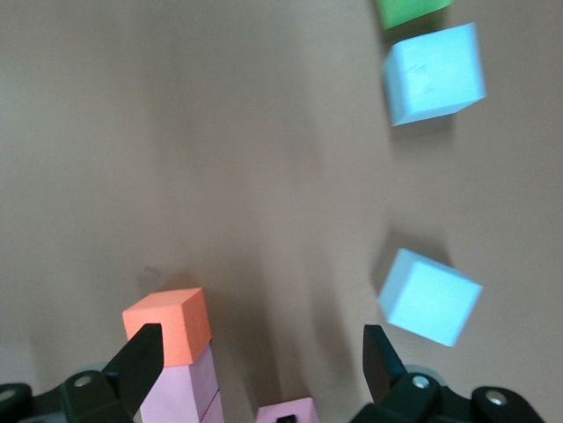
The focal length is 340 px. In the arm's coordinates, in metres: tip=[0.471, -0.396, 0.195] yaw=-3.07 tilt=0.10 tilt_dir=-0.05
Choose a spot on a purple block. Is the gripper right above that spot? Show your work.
Purple block: pixel (303, 409)
Where the gripper would land: (293, 258)
Gap right in the image ~ 0.009 m
Gap up in the image ~ -0.160 m
Image right, in the arm's axes = (cos(yaw), sin(yaw)) = (cos(-3.07), sin(-3.07)) = (-0.997, -0.072)
Image up, in the arm's axes = (-sin(yaw), cos(yaw)) = (0.072, -0.997)
Move = gap right * image right + gap up * image up = 0.009 * (-0.997, -0.072) + (-0.160) * (0.072, -0.997) = (-0.020, 0.159) m
New position = tip + move = (0.471, -0.396) + (-0.020, 0.159) = (0.451, -0.237) m
Length of the move = sqrt((-0.020)**2 + 0.159**2) = 0.160 m
Lined up (within 0.02 m)? 0.160 >= 0.02, so no
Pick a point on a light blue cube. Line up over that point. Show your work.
Light blue cube: pixel (427, 299)
Where the gripper would land: (293, 258)
Gap right in the image ~ 0.122 m
Gap up in the image ~ -0.024 m
Image right, in the arm's axes = (cos(yaw), sin(yaw)) = (cos(-3.07), sin(-3.07)) = (-0.997, -0.072)
Image up, in the arm's axes = (-sin(yaw), cos(yaw)) = (0.072, -0.997)
Move = gap right * image right + gap up * image up = 0.122 * (-0.997, -0.072) + (-0.024) * (0.072, -0.997) = (-0.123, 0.015) m
New position = tip + move = (0.471, -0.396) + (-0.123, 0.015) = (0.348, -0.381) m
Length of the move = sqrt((-0.123)**2 + 0.015**2) = 0.124 m
Lined up before the move (within 0.02 m)? 0.124 >= 0.02, so no
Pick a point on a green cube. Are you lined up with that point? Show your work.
Green cube: pixel (399, 13)
Where the gripper would land: (293, 258)
Gap right in the image ~ 0.105 m
Gap up in the image ~ 0.232 m
Image right, in the arm's axes = (cos(yaw), sin(yaw)) = (cos(-3.07), sin(-3.07)) = (-0.997, -0.072)
Image up, in the arm's axes = (-sin(yaw), cos(yaw)) = (0.072, -0.997)
Move = gap right * image right + gap up * image up = 0.105 * (-0.997, -0.072) + 0.232 * (0.072, -0.997) = (-0.088, -0.239) m
New position = tip + move = (0.471, -0.396) + (-0.088, -0.239) = (0.383, -0.635) m
Length of the move = sqrt((-0.088)**2 + (-0.239)**2) = 0.255 m
Lined up (within 0.02 m)? 0.255 >= 0.02, so no
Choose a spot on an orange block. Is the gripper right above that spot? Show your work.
Orange block: pixel (179, 308)
Where the gripper would land: (293, 258)
Gap right in the image ~ -0.107 m
Gap up in the image ~ -0.036 m
Image right, in the arm's axes = (cos(yaw), sin(yaw)) = (cos(-3.07), sin(-3.07)) = (-0.997, -0.072)
Image up, in the arm's axes = (-sin(yaw), cos(yaw)) = (0.072, -0.997)
Move = gap right * image right + gap up * image up = -0.107 * (-0.997, -0.072) + (-0.036) * (0.072, -0.997) = (0.104, 0.044) m
New position = tip + move = (0.471, -0.396) + (0.104, 0.044) = (0.575, -0.352) m
Length of the move = sqrt(0.104**2 + 0.044**2) = 0.113 m
Lined up (within 0.02 m)? 0.113 >= 0.02, so no
